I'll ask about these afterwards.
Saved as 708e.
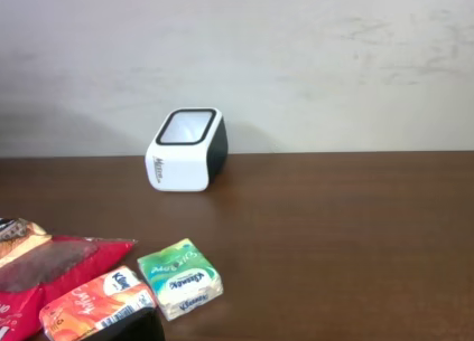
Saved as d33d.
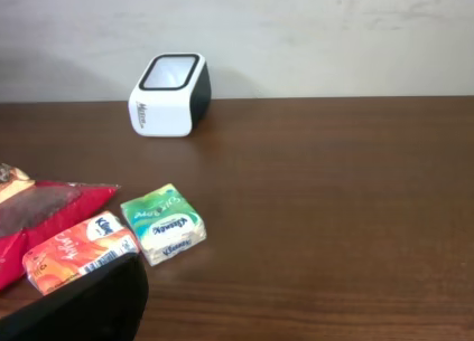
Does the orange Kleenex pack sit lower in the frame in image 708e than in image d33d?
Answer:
yes
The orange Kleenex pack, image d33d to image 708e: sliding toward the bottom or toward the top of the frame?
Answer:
toward the bottom
